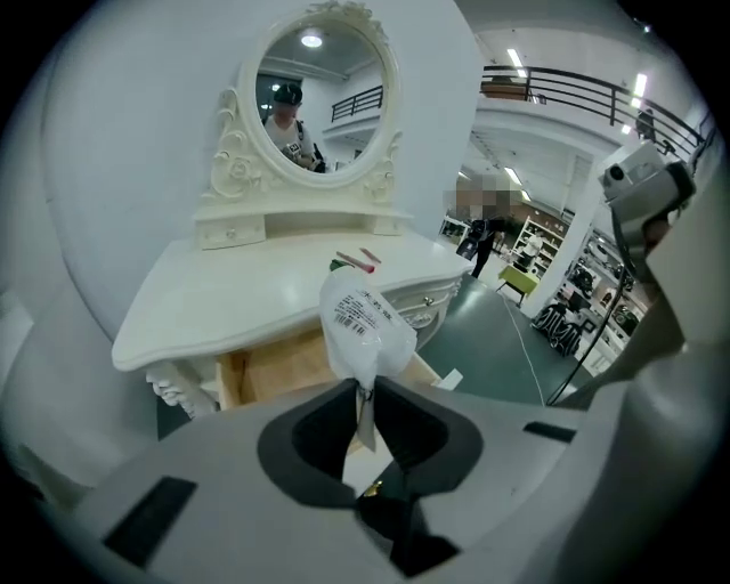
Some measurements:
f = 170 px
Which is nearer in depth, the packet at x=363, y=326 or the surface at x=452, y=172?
the packet at x=363, y=326
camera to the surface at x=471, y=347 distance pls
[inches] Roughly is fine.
approximately 51 inches
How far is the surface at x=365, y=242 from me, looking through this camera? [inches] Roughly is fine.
approximately 22 inches
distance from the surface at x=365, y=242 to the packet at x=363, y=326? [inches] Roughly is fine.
approximately 18 inches
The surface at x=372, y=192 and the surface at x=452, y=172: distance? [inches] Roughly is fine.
approximately 25 inches
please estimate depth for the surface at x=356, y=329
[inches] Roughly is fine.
approximately 5 inches
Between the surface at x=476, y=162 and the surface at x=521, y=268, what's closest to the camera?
the surface at x=521, y=268
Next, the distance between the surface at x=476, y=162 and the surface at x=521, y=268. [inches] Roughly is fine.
approximately 125 inches
